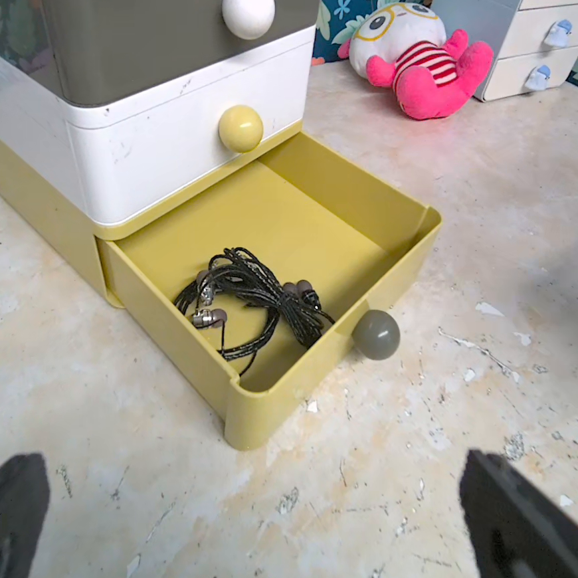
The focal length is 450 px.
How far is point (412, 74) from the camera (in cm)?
51.1
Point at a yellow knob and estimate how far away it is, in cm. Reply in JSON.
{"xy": [241, 123], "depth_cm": 27.8}
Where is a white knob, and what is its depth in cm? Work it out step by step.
Position in the image: (246, 0)
Edge pixels: (222, 8), (274, 8)
Span in pixels = 274 - 222 = 52 px
Physical span ≈ 2.8 cm
Distance = focal length · physical span / span in pixels = 450 · 2.8 / 52 = 24.2 cm
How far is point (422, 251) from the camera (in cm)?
32.1
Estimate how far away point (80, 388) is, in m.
0.271
